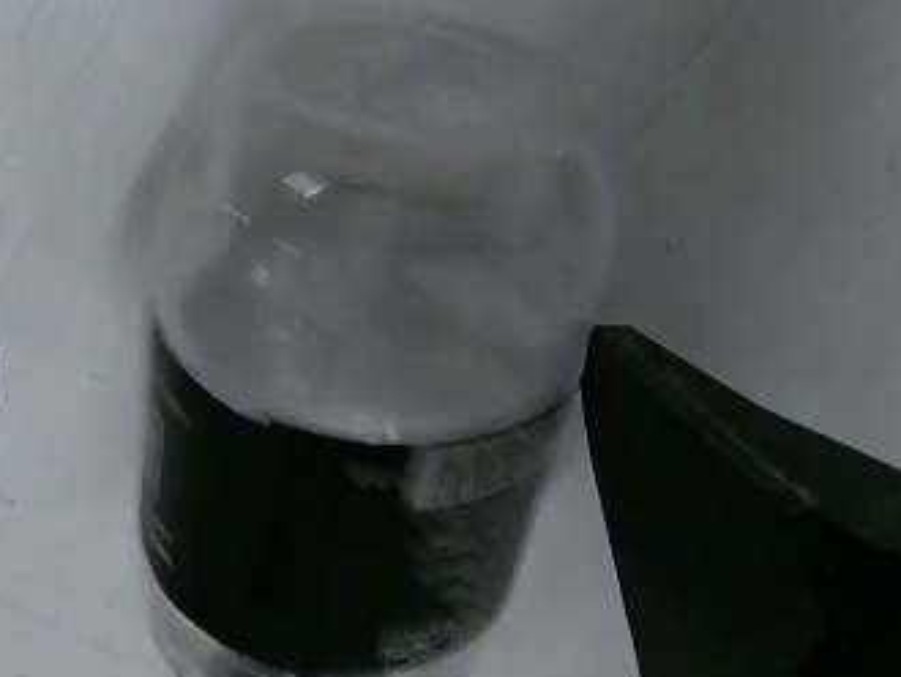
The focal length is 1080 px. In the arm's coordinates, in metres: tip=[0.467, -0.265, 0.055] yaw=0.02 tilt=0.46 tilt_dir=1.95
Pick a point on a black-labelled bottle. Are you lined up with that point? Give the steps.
Black-labelled bottle: pixel (323, 394)
Where the gripper would land: (279, 346)
Gap right in the image ≈ 0.009 m
Gap up in the image ≈ 0.003 m
Image right, in the arm's axes = (cos(yaw), sin(yaw)) = (cos(0.02), sin(0.02)) = (1.000, 0.020)
Image up, in the arm's axes = (-sin(yaw), cos(yaw)) = (-0.020, 1.000)
Move = gap right × image right + gap up × image up = 0.009 × (1.000, 0.020) + 0.003 × (-0.020, 1.000) = (0.009, 0.003) m
Goal = tip + move = (0.467, -0.265) + (0.009, 0.003) = (0.476, -0.262) m
Distance to move = √(0.009² + 0.003²) = 0.009 m
Lined up (within 0.02 m)? 0.009 < 0.02, so yes
